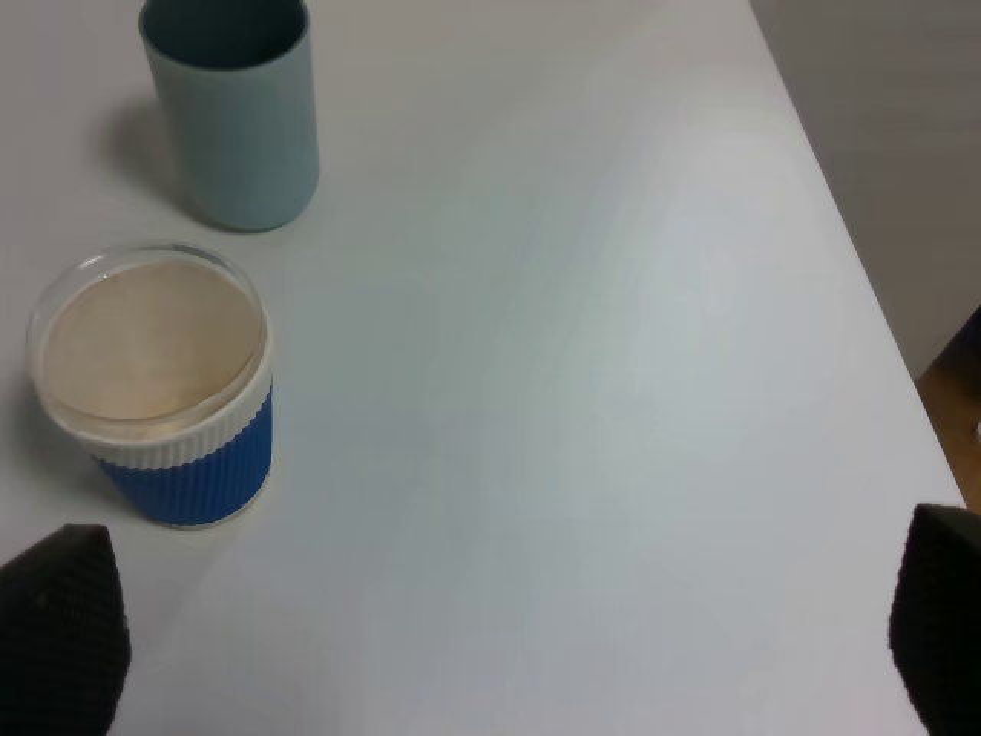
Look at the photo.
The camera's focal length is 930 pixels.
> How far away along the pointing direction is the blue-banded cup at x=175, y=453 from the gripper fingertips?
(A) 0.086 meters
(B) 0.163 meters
B
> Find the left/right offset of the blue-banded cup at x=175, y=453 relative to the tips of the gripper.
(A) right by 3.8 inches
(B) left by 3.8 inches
B
